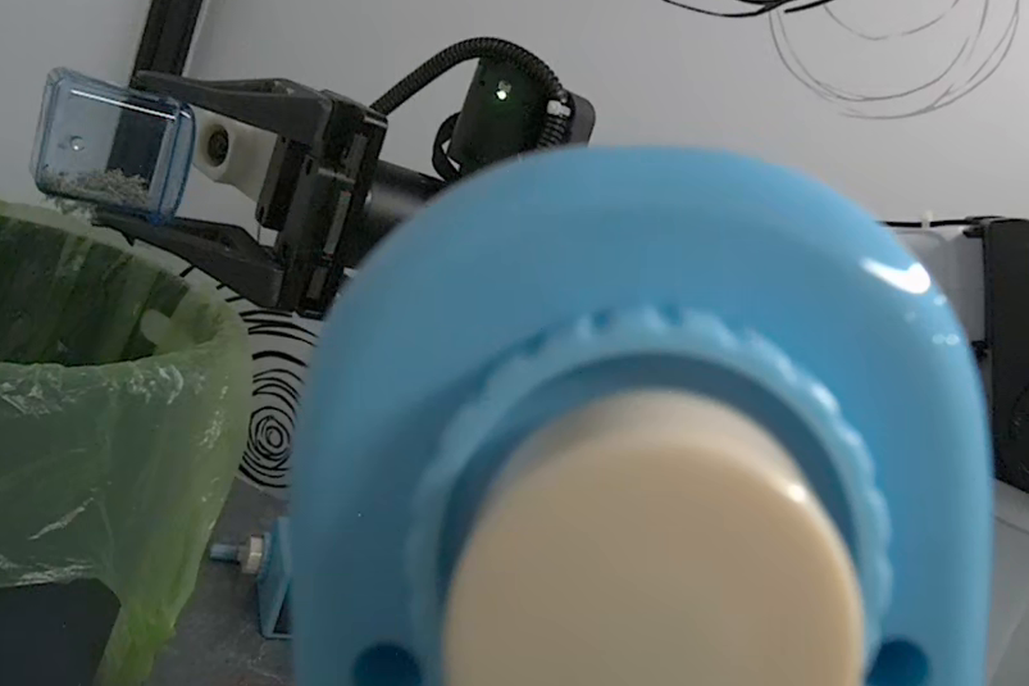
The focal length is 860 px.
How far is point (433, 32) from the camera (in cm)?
78.7
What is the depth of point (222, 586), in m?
0.657
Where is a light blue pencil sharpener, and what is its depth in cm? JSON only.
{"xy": [645, 464], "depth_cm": 5.6}
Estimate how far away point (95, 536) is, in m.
0.383
